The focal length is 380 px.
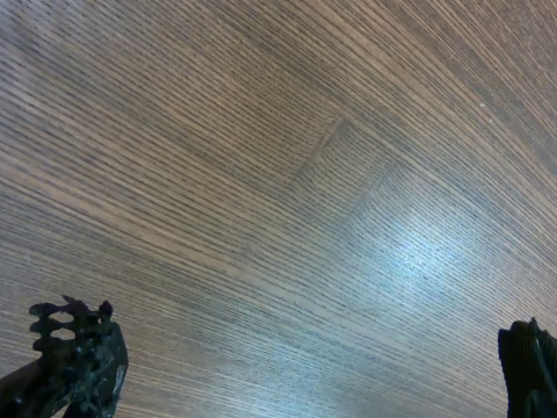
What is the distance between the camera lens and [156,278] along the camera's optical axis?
0.593 ft

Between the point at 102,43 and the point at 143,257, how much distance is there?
0.290ft

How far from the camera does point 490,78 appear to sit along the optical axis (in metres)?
0.178

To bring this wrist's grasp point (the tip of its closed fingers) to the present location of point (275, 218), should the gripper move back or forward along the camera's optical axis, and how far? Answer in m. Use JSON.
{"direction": "forward", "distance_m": 0.087}

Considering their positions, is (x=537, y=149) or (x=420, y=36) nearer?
(x=420, y=36)

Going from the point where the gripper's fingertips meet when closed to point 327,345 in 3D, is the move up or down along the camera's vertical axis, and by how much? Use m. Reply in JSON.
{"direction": "down", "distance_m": 0.046}

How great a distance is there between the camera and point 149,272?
179mm

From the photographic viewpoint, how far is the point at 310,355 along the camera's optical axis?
0.218 metres

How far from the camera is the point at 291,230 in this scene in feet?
0.611

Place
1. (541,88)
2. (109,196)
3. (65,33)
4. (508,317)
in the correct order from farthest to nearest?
(508,317)
(541,88)
(109,196)
(65,33)

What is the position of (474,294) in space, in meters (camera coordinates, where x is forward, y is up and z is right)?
(0.229, -0.055, 0.125)

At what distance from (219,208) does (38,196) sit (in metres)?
0.070

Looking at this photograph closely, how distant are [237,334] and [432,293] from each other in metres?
0.117

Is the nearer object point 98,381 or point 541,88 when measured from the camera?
point 98,381

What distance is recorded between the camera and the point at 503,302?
238 millimetres

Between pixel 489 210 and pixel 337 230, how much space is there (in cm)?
9.4

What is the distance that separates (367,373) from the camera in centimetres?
23.3

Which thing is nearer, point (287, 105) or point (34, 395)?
point (34, 395)

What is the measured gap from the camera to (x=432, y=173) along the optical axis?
191 mm

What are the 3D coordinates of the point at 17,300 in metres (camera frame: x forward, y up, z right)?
(0.172, -0.039, -0.111)

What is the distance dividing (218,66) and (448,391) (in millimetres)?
261

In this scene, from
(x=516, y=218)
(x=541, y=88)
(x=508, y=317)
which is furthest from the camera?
(x=508, y=317)

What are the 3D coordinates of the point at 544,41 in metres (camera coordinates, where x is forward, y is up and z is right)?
(0.176, 0.085, 0.135)

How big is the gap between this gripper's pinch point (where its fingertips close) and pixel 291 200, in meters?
0.094

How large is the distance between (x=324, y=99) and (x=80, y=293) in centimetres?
13.9

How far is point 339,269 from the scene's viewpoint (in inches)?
7.89

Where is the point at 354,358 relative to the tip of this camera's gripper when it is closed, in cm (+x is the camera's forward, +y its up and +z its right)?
(13.2, -5.7, 3.8)
